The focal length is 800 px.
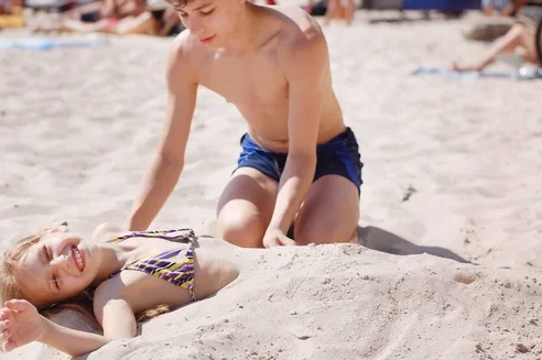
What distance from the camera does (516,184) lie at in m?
4.13

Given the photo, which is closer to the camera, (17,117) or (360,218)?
(360,218)

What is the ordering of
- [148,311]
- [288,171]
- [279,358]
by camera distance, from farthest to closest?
[288,171], [148,311], [279,358]

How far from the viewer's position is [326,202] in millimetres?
3150

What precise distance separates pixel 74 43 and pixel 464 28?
5.77 metres

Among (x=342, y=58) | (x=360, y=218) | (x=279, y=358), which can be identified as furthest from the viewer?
(x=342, y=58)

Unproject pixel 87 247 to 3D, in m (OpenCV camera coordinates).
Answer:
(-0.58, 0.21, 2.49)

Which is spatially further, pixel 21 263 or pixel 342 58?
pixel 342 58

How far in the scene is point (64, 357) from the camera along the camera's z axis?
229 centimetres

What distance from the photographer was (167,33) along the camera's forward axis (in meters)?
11.7

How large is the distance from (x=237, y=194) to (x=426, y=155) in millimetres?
1811

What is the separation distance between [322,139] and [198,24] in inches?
35.3

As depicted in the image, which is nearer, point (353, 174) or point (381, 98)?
point (353, 174)

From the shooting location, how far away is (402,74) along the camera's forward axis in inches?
299

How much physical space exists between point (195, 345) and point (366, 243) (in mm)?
1438

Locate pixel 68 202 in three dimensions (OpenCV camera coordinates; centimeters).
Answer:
(-97, 11, 381)

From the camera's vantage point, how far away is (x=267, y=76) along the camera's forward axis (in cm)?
309

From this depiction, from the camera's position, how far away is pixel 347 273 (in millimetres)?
2354

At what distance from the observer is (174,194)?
3.95 m

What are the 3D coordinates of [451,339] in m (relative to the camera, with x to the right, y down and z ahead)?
(0.48, 0.43, 2.15)

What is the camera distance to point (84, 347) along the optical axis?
7.16ft

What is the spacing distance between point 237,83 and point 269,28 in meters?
0.26

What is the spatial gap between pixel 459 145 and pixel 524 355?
9.58 ft
